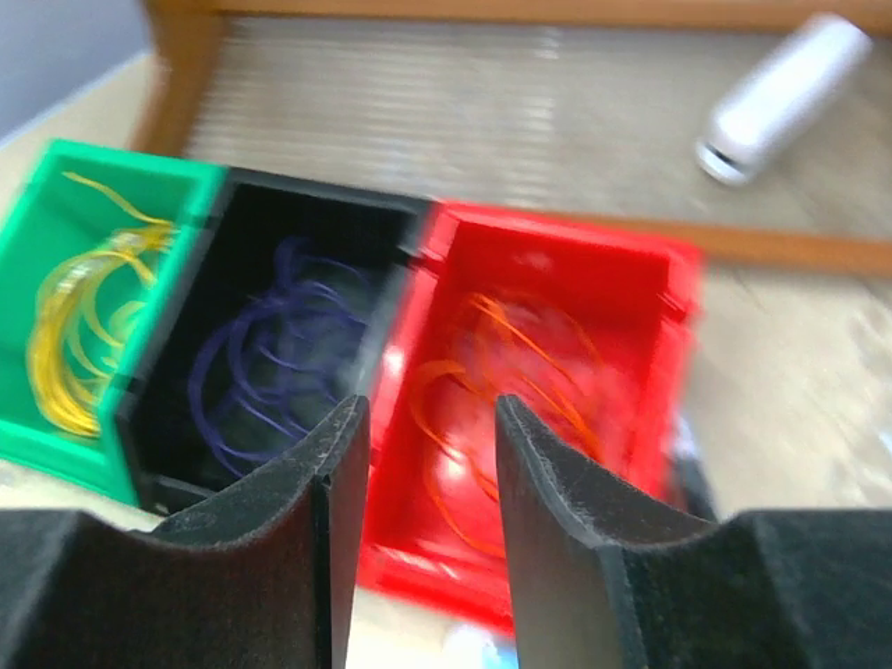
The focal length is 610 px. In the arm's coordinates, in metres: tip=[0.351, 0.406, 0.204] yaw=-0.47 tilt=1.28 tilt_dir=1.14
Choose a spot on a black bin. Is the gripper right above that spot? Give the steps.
Black bin: pixel (354, 226)
Going straight down, the gripper lands at: (481, 501)
Error right in the picture ≈ -0.058 m
Error up in the picture ≈ 0.136 m
Picture right, in the arm's axes = (cos(yaw), sin(yaw)) = (cos(-0.47), sin(-0.47)) = (0.892, -0.453)
Picture up, in the arm's axes = (-sin(yaw), cos(yaw)) = (0.453, 0.892)
Move = error right * picture right + error up * picture up = -0.058 * (0.892, -0.453) + 0.136 * (0.453, 0.892) = (0.010, 0.148) m
Target = tip + move = (0.351, 0.406) + (0.010, 0.148) = (0.361, 0.554) m
Distance to move = sqrt(0.010^2 + 0.148^2) = 0.148 m
Lined up (within 0.02 m)? 0.148 >= 0.02, so no
